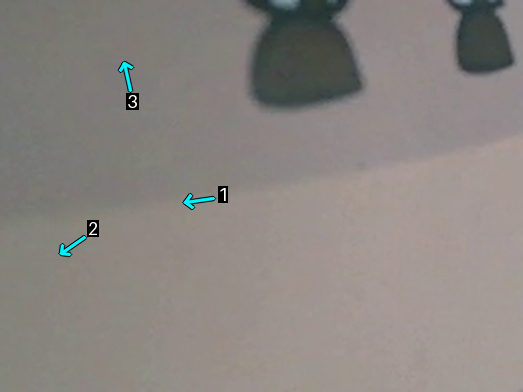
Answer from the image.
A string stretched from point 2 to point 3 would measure 0.5 inches.
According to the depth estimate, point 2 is 2.0 inches from the camera.
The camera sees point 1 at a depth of 2.3 inches.
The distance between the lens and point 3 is 2.2 inches.
